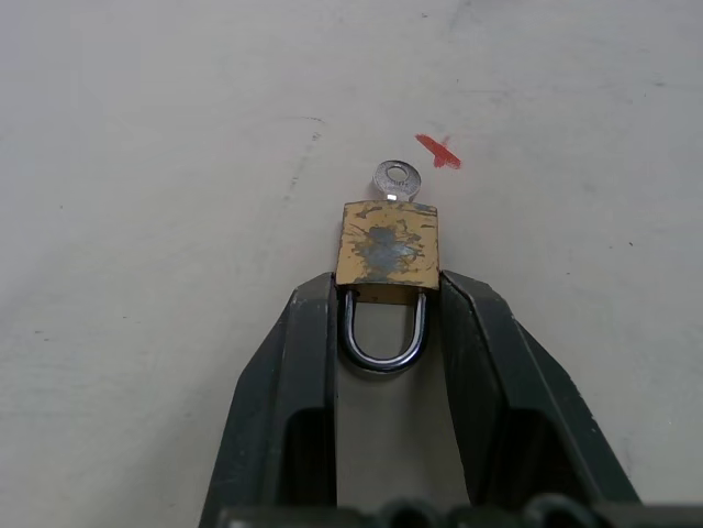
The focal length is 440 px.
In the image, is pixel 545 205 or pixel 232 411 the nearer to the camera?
pixel 232 411

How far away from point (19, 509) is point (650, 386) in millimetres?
123

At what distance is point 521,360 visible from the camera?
0.065 m

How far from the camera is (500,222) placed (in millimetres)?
109

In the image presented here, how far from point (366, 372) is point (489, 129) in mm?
78

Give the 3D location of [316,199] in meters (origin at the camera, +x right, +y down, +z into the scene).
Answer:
(-0.009, -0.017, 0.109)

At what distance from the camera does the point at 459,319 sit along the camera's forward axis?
0.079 meters

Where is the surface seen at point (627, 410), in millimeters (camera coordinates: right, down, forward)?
(56, 30, 86)

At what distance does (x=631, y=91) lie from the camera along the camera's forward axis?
5.19 inches

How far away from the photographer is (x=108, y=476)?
78mm

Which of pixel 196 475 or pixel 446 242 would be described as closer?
pixel 196 475

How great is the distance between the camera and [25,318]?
9.3cm

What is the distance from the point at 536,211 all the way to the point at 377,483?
0.248 feet

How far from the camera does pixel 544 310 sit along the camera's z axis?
0.319ft

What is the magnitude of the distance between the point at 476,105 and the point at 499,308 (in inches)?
3.03

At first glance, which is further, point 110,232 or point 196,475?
point 110,232

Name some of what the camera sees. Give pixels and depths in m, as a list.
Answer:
- key (397, 179): 0.110 m
- brass padlock (388, 250): 0.095 m
- small red cross (439, 152): 0.119 m

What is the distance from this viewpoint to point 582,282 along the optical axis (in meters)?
0.101
